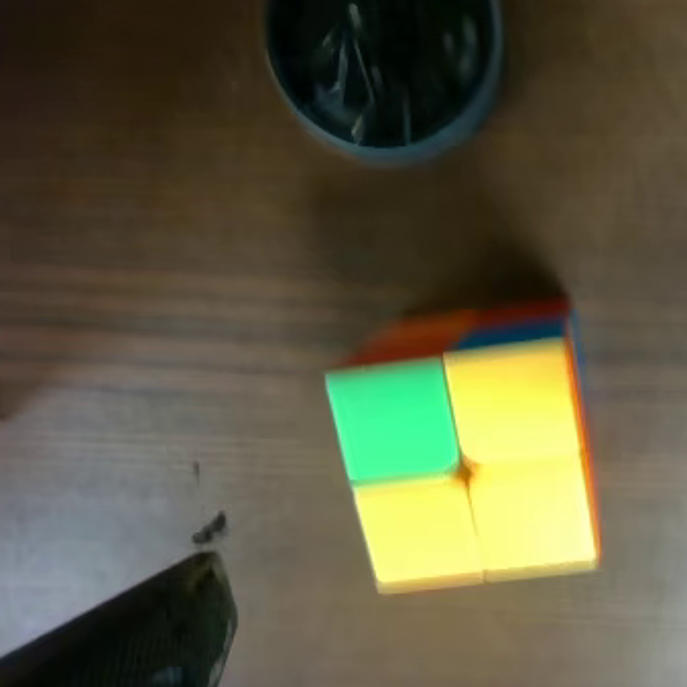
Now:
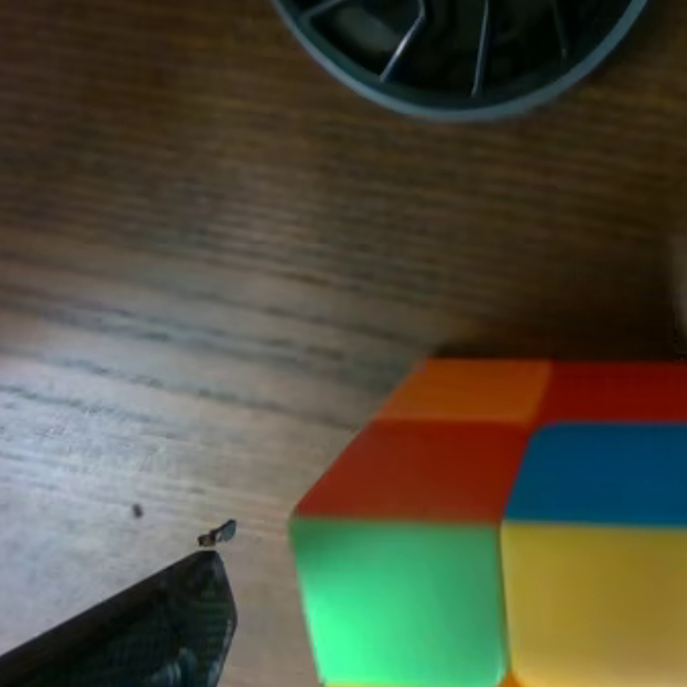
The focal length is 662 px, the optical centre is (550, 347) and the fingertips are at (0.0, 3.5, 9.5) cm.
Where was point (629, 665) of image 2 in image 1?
[527, 433]
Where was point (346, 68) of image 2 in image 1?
[330, 133]
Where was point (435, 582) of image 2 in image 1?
[412, 399]
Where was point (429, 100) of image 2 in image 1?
[378, 149]
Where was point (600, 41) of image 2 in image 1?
[473, 98]
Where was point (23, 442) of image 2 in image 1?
[110, 427]
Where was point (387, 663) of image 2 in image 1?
[389, 461]
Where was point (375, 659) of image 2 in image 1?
[381, 459]
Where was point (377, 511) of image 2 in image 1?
[377, 360]
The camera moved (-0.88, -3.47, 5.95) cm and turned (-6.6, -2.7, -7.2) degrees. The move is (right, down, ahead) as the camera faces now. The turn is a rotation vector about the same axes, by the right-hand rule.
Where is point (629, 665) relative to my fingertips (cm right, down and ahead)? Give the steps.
Same point in image 1: (527, 433)
Lens distortion: small
Corrected for the turn = (527, 433) rotated by (6.6, 2.7, 7.2) degrees = (552, 355)
Shift in y = 355 - 665 = -310 px
Pixels from centre = 355 - 347 = 8 px
Depth = (focal length * move down - pixels from centre * move ahead) / shift = (662 * (-3.47) - 8 * 5.95) / (-310) = (-2297.14 - 47.6) / (-310) = -2344.74 / (-310) = 7.6 cm
Right of the camera = (x - centre x) * depth / focal length = (629 - 550) * 7.6 / 662 = 0.9 cm
Down from the camera = (y - centre y) * depth / focal length = (665 - 347) * 7.6 / 662 = 3.7 cm
From the fingertips = (right, down, depth) - fingertips = (0.9, 3.7, 7.6) - (0.0, 3.5, 9.5) = (0.9, 0.2, -1.9) cm
If I closed now, would that point be between the fingertips? yes
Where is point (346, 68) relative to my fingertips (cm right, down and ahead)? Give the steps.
Same point in image 1: (330, 133)
Lens distortion: small
Corrected for the turn = (330, 133) rotated by (6.6, 2.7, 7.2) degrees = (389, 24)
Shift in y = 24 - 68 = -44 px
Pixels from centre = 24 - 347 = -323 px
Depth = (focal length * move down - pixels from centre * move ahead) / shift = (662 * (-3.47) - (-323) * 5.95) / (-44) = (-2297.14 - (-1921.85)) / (-44) = -375.29 / (-44) = 8.5 cm
Right of the camera = (x - centre x) * depth / focal length = (346 - 550) * 8.5 / 662 = -2.6 cm
Down from the camera = (y - centre y) * depth / focal length = (68 - 347) * 8.5 / 662 = -3.6 cm
From the fingertips = (right, down, depth) - fingertips = (-2.6, -3.6, 8.5) - (0.0, 3.5, 9.5) = (-2.6, -7.1, -1.0) cm
If I closed now, would that point be between the fingertips? no
